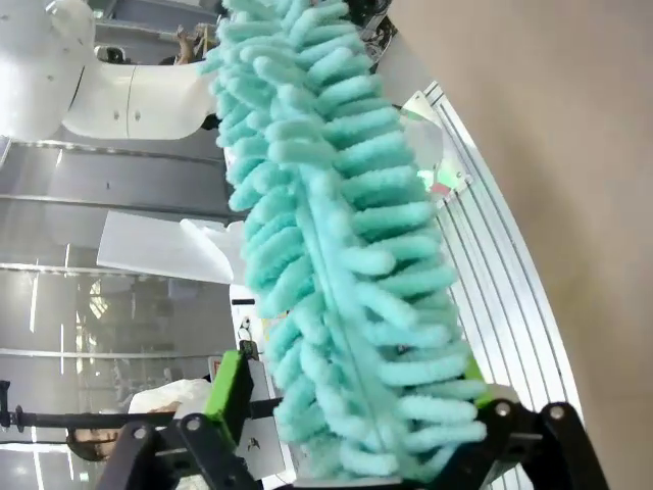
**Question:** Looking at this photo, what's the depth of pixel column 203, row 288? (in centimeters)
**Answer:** 338.4

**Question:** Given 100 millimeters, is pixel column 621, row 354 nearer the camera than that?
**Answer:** no

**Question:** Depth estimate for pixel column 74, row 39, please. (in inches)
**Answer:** 12.8

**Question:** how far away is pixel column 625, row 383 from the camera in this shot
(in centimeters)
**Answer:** 25.2

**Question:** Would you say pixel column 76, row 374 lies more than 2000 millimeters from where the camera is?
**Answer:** yes

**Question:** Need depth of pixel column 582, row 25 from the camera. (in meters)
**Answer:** 0.284

